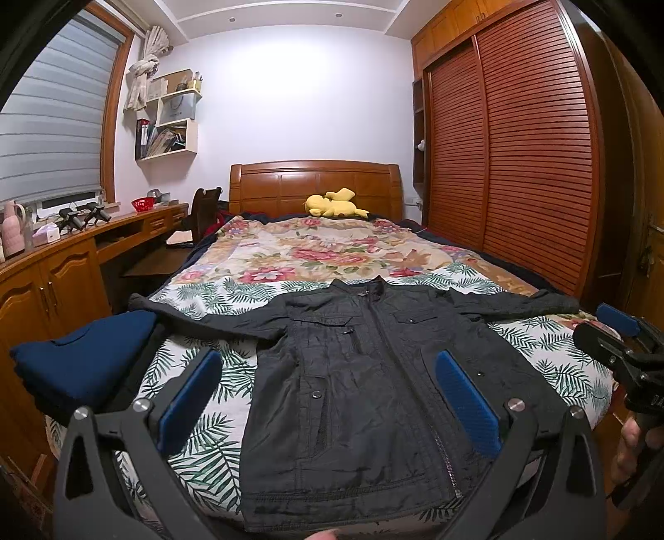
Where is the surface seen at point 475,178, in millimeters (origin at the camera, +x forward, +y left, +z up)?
(1235, -851, 569)

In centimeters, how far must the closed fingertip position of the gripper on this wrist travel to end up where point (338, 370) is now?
33.3

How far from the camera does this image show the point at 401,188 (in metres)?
2.16

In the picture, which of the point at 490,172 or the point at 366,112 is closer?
the point at 490,172

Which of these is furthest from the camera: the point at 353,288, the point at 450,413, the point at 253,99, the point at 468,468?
the point at 253,99

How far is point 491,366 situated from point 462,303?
0.26 meters

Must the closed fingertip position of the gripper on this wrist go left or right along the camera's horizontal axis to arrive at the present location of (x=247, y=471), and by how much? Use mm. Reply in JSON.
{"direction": "left", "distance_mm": 96}

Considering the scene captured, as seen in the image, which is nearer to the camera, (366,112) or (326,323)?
(326,323)

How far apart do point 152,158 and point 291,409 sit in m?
2.30

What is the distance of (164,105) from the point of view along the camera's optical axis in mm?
1486

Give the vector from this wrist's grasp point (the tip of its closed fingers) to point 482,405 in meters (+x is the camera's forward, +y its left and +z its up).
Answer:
(-0.064, -0.052, -0.009)

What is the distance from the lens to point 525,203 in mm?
875

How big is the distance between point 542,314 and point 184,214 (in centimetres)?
242.3

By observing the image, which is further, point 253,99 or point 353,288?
point 253,99

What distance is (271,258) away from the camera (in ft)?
3.79

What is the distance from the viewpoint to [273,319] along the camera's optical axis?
0.57 metres

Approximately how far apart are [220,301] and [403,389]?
55.5 centimetres

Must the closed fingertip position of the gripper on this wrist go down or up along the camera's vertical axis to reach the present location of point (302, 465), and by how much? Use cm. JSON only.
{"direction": "down", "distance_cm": 18.7}

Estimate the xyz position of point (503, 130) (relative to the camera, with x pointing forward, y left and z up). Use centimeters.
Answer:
(90.2, -87.0, 73.3)

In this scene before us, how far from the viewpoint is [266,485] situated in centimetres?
20.9

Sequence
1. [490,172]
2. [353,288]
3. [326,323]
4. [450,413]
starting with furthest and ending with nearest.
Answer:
[490,172] > [353,288] > [326,323] > [450,413]

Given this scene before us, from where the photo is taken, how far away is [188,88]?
149.1cm

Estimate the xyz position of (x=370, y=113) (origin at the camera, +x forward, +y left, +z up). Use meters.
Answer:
(1.957, -0.370, 1.479)

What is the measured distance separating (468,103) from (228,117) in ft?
6.21

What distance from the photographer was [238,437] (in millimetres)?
280

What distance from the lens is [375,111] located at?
195.2cm

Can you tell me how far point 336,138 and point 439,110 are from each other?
928 millimetres
